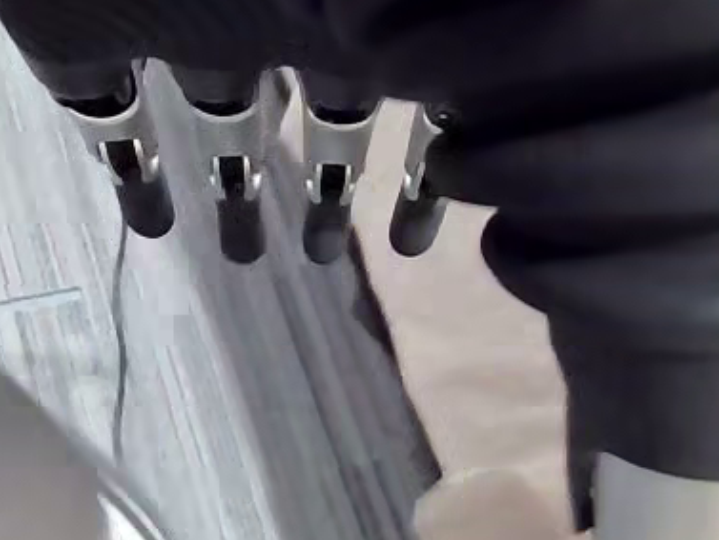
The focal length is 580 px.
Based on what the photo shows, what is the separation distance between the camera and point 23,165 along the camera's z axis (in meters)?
0.647

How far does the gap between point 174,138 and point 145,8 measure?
0.677m

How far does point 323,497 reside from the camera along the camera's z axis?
58.2 cm

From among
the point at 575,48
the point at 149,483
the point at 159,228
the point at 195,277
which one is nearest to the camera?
the point at 575,48

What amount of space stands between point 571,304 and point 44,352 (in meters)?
0.612

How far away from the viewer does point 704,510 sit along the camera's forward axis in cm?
6.8

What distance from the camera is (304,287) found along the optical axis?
2.226 feet

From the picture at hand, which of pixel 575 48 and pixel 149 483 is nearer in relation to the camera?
pixel 575 48

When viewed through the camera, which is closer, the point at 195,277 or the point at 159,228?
the point at 159,228

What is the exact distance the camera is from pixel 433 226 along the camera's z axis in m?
0.172

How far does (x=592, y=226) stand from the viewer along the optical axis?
0.191ft

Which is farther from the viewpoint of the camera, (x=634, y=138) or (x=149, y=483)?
(x=149, y=483)

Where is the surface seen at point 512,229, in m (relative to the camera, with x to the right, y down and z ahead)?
(0.018, -0.005, 0.070)

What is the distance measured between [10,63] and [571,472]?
0.796 m

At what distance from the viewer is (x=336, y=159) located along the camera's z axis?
0.159 metres

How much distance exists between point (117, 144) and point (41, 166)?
59.9 cm

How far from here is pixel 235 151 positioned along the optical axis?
0.155 metres

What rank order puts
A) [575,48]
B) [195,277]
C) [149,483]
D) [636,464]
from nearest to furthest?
[575,48]
[636,464]
[149,483]
[195,277]

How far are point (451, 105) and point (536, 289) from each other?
0.074ft

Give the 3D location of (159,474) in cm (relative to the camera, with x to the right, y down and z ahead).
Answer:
(-19.7, 20.1, 54.9)

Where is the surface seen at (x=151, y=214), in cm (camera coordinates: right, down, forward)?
(-5.8, -1.5, 16.2)

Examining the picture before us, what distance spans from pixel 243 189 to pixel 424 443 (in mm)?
530

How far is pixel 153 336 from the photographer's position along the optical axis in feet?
1.984
